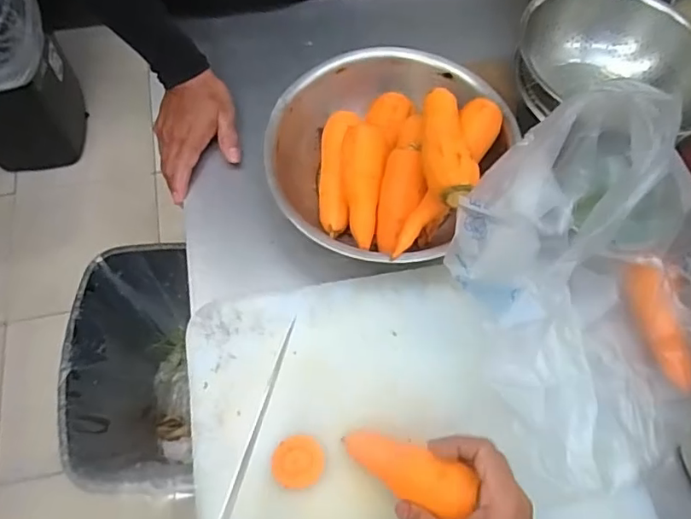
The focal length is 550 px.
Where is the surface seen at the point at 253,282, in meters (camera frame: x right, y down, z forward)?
(-0.102, 0.026, 0.606)

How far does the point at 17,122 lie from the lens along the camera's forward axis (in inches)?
56.29

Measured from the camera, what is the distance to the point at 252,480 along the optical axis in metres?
0.48

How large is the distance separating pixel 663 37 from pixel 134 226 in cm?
138.2

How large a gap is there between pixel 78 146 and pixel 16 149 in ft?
0.60

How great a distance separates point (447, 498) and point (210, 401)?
0.23 m

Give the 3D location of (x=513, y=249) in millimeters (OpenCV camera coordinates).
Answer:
(140, -8, 454)

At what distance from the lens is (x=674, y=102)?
428mm

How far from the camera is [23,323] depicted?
1.36 meters

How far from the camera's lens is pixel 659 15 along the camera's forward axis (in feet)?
2.08

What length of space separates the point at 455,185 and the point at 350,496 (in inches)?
11.55

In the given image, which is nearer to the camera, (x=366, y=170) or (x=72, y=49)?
(x=366, y=170)

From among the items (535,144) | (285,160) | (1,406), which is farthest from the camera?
(1,406)

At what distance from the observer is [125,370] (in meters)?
1.05

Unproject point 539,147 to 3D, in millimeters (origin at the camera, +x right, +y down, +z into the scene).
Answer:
(159, -92, 447)

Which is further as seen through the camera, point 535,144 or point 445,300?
point 445,300

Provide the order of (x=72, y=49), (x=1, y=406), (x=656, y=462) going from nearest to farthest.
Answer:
1. (x=656, y=462)
2. (x=1, y=406)
3. (x=72, y=49)

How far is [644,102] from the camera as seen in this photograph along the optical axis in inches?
17.78

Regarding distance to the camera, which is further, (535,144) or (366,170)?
(366,170)

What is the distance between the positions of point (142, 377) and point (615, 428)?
0.87 m

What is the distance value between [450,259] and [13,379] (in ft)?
4.16

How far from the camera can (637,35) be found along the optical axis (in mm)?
653

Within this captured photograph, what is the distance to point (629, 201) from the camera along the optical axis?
45.2 centimetres
